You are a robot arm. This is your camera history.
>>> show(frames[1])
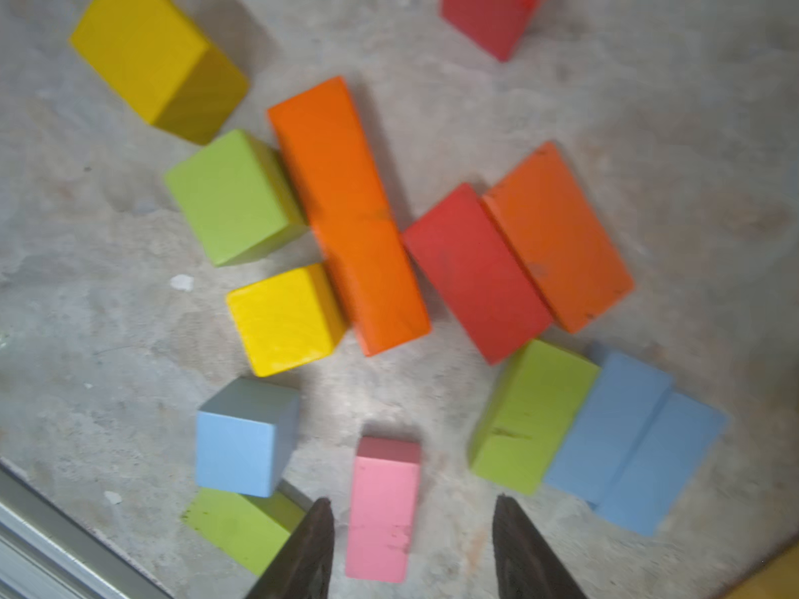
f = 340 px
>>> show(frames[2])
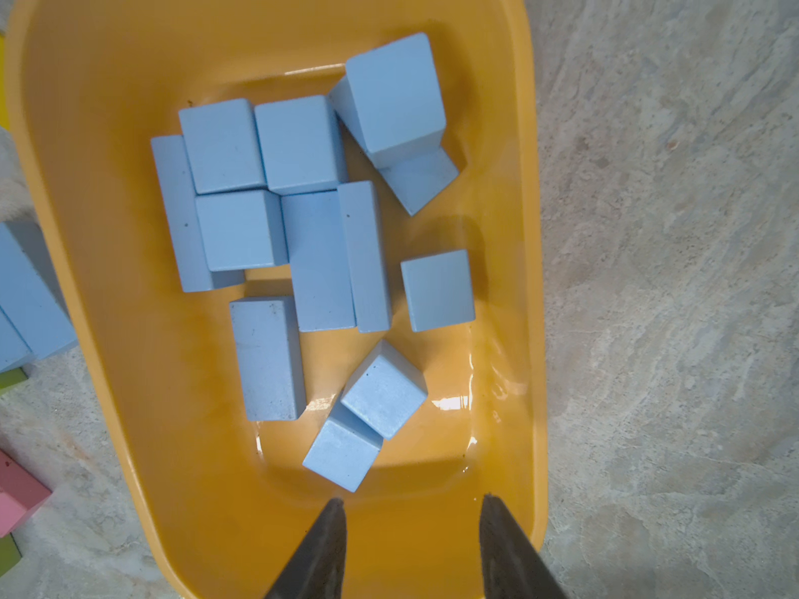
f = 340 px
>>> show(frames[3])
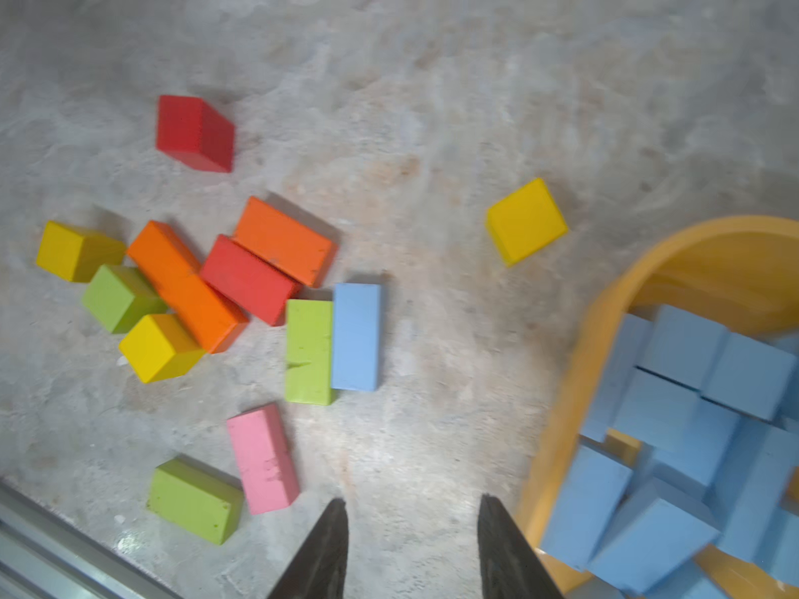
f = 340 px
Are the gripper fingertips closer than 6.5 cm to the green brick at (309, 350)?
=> no
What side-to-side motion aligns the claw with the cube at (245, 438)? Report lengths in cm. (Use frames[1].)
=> left 6.4 cm
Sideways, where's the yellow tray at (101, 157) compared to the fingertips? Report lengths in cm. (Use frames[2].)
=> left 12.1 cm
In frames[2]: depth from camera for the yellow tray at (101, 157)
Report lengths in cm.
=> about 13.0 cm
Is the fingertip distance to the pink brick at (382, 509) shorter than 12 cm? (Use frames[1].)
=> yes
